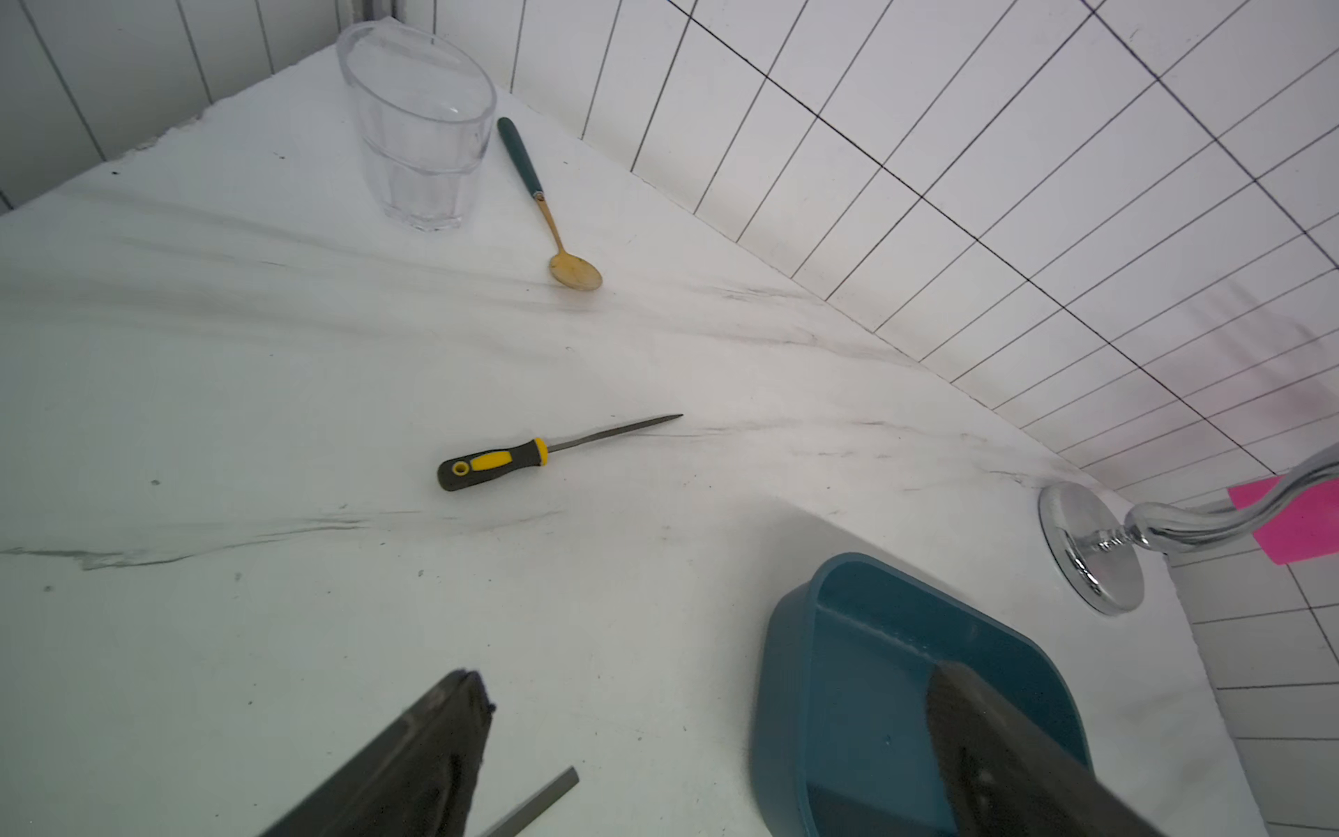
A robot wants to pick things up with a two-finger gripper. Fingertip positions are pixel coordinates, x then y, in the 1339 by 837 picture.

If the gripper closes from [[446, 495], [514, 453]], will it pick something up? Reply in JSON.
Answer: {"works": false, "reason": "finger_hits_object"}

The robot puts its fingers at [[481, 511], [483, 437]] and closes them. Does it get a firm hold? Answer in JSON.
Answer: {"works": true}

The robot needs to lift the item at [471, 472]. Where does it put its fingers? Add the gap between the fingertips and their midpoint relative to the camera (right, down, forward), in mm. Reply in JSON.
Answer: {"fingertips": [[504, 437], [524, 489]], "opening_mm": 35, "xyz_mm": [-108, 25, 290]}

